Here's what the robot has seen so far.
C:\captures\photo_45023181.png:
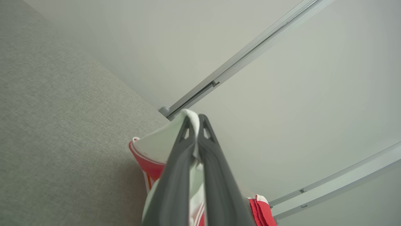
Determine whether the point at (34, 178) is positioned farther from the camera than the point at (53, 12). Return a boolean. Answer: false
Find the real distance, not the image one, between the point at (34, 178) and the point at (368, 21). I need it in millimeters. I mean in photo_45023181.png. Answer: Roughly 1049 millimetres.
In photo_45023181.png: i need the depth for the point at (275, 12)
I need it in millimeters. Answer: Its depth is about 567 millimetres.
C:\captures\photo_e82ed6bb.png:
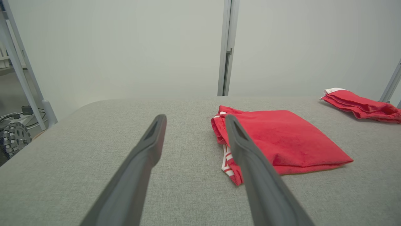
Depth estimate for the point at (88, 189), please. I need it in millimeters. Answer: Estimated at 223 millimetres.
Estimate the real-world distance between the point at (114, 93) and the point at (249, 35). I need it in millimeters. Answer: Around 798 millimetres.
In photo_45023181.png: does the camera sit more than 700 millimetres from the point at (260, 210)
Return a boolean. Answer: false
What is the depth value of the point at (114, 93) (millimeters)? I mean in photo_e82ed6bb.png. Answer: Around 867 millimetres.
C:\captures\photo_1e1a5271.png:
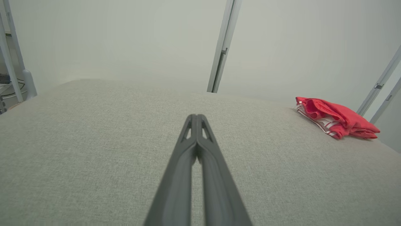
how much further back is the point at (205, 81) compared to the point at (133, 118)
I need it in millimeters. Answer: Roughly 563 millimetres farther from the camera.
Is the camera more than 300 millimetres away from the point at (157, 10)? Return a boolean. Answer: true
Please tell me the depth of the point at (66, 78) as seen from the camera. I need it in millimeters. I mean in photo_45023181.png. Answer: Roughly 241 millimetres from the viewpoint.
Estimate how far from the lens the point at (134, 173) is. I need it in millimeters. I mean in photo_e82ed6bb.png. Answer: 63 millimetres from the camera.
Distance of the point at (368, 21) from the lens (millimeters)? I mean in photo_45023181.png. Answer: The depth is 586 millimetres.
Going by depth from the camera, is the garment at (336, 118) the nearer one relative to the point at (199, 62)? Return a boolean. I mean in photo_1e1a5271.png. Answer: true
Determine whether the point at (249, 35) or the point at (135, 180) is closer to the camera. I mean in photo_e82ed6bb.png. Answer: The closer one is the point at (135, 180).
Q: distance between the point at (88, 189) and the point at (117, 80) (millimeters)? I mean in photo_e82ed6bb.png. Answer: My estimate is 726 millimetres.
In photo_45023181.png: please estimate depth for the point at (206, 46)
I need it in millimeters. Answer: The depth is 620 millimetres.
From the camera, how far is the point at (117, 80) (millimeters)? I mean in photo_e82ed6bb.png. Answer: Around 834 millimetres.
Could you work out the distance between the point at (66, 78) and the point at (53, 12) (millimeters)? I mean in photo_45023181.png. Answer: Approximately 516 millimetres.
